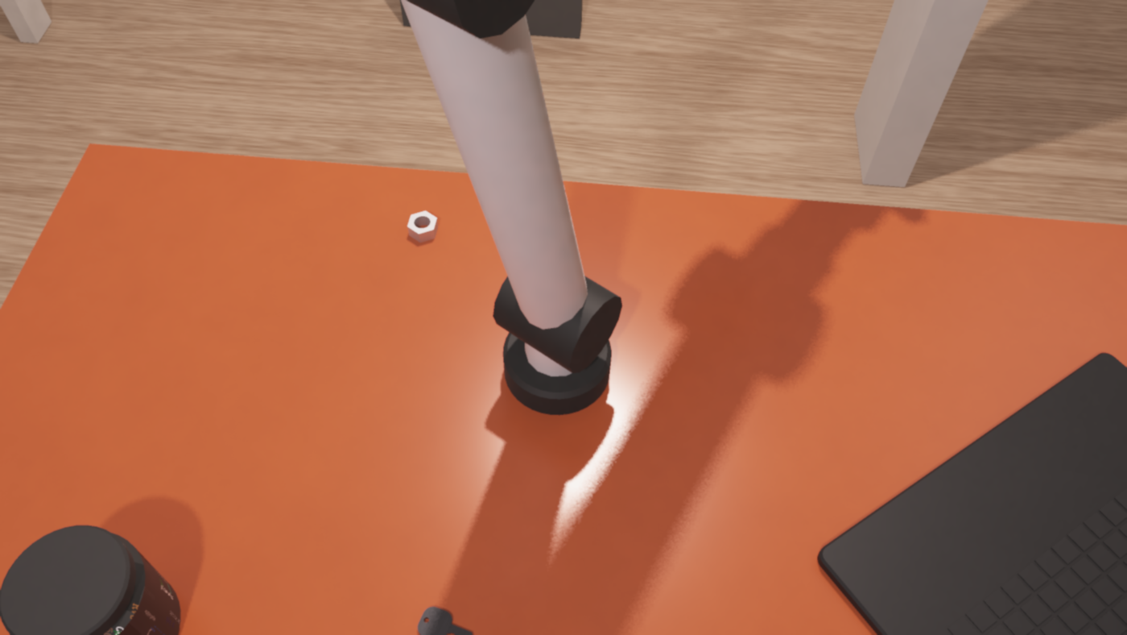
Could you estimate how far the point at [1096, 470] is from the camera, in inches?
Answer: 30.4
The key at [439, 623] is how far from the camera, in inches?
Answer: 27.6
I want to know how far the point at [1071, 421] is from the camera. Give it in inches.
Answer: 31.4
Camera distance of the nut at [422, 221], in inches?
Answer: 36.4
